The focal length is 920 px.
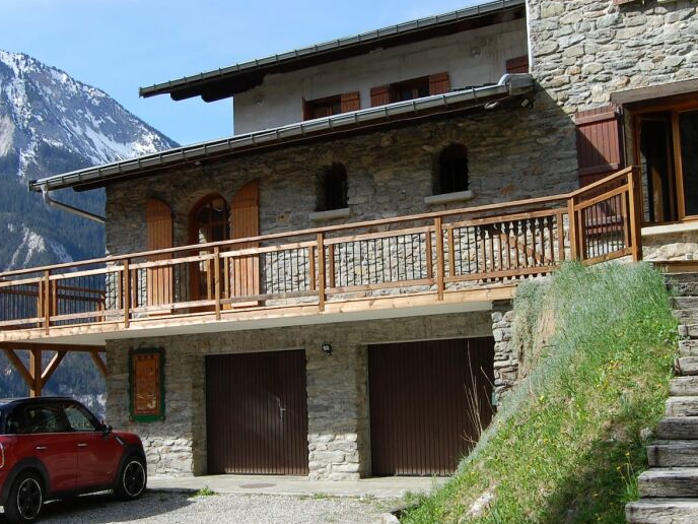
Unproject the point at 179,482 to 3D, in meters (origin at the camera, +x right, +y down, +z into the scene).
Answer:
(-2.73, 3.54, 14.62)

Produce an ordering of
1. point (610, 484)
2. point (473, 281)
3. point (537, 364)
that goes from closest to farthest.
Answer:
point (610, 484), point (537, 364), point (473, 281)

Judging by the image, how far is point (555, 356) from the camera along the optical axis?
30.0 feet

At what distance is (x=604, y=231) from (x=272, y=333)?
5483 mm

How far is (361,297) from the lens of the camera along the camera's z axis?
13.3m

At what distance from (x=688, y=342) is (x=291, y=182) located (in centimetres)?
894

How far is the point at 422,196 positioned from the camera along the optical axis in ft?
46.9

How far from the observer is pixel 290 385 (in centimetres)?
1514

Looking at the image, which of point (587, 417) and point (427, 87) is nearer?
point (587, 417)

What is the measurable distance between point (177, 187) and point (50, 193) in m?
2.72

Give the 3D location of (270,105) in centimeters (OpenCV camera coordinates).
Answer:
(-151, -300, 1753)

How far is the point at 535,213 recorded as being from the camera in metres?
11.7

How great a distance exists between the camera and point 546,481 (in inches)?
266

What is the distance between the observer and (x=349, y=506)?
37.0 feet

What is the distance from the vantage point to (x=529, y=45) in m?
14.0

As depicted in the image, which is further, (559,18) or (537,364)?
(559,18)

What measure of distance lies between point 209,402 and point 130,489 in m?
3.58

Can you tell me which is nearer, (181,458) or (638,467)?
(638,467)

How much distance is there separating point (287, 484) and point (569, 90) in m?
7.14

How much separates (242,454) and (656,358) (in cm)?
940

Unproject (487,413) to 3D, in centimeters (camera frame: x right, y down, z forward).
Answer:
(204, 224, 1366)

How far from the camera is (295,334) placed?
1473 cm

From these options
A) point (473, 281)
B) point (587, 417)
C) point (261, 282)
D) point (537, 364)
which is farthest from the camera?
point (261, 282)
